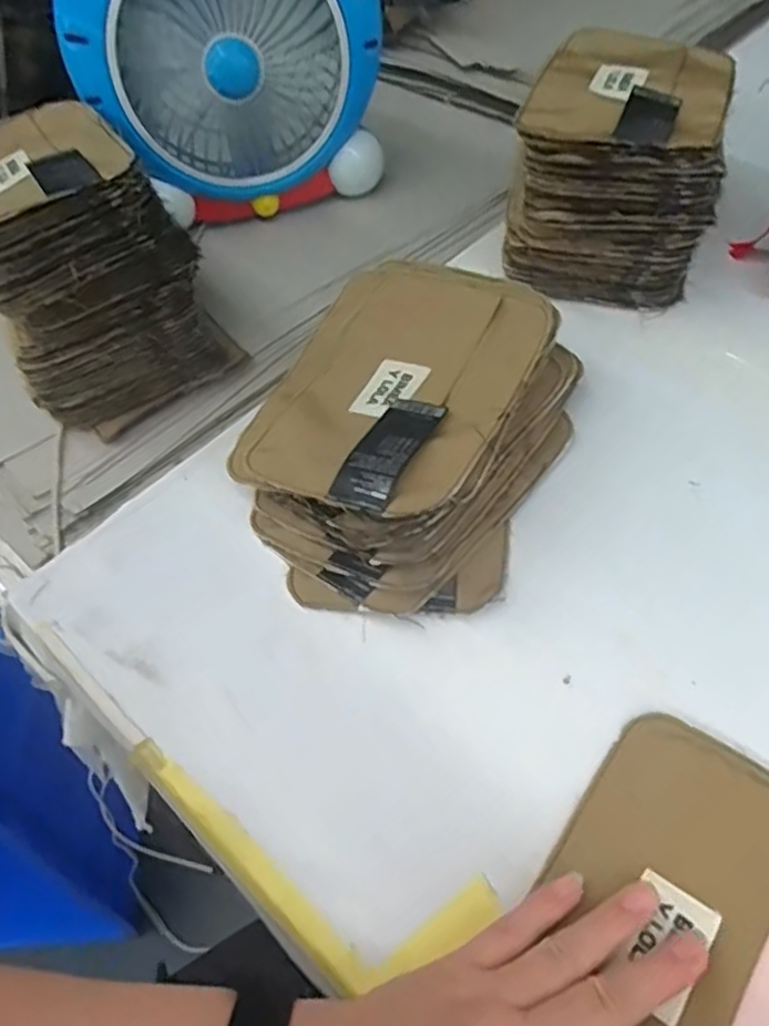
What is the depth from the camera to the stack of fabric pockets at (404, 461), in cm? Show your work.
Opposite edges: (238, 439), (569, 439)
Physical span across the line of sight ≈ 20.7 cm
Apparent span = 569 - 238 = 331 px
Focal length ≈ 740 px
Distance from the camera = focal length * physical span / apparent span = 740 * 20.7 / 331 = 46.3 cm
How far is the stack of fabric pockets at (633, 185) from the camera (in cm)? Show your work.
Opposite edges: (622, 32), (622, 308)
Physical span across the line of sight ≈ 21.0 cm
Apparent span = 308 - 32 = 276 px
Distance from the camera = focal length * physical span / apparent span = 740 * 21.0 / 276 = 56.3 cm
